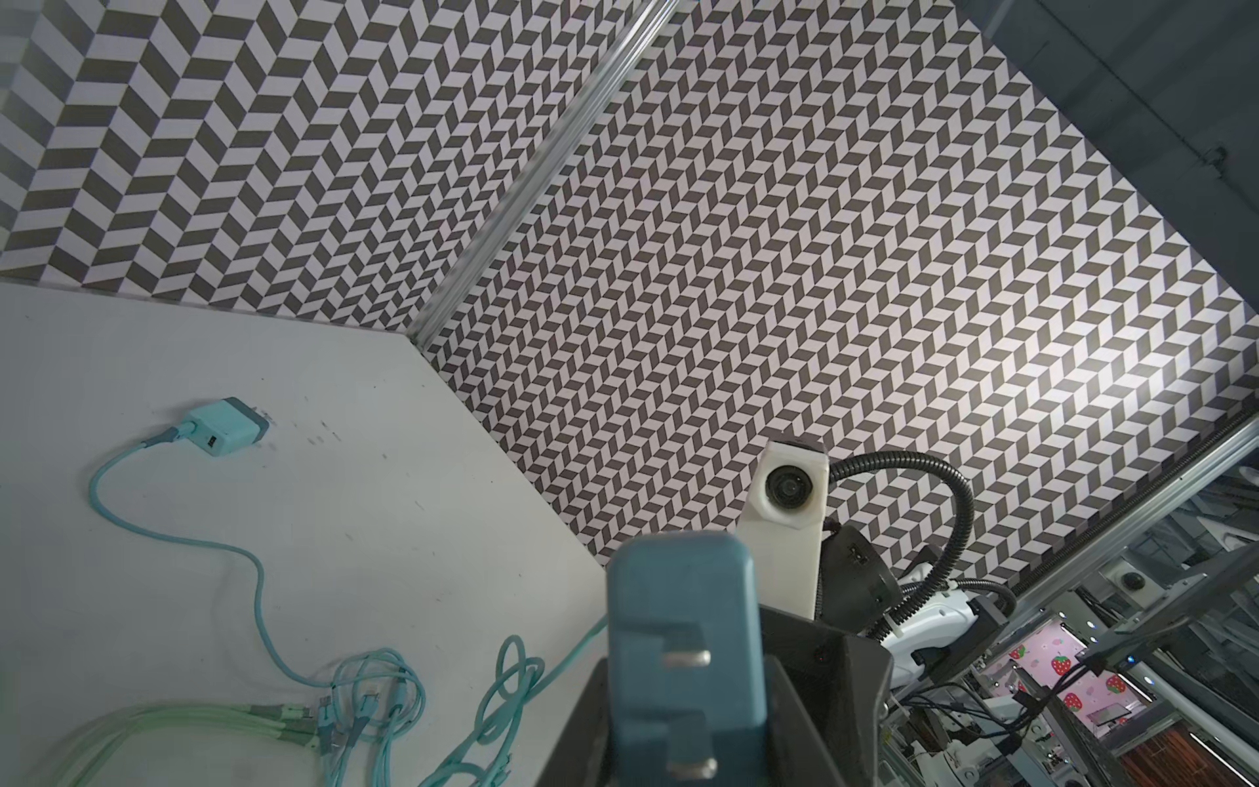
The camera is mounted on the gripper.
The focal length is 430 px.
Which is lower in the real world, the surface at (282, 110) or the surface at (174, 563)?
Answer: surface at (174, 563)
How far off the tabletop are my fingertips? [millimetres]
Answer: 348
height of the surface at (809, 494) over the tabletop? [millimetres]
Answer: 384
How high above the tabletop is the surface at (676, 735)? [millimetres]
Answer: 357
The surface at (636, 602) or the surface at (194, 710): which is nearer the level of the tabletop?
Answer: surface at (194, 710)
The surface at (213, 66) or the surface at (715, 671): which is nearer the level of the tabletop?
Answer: surface at (213, 66)
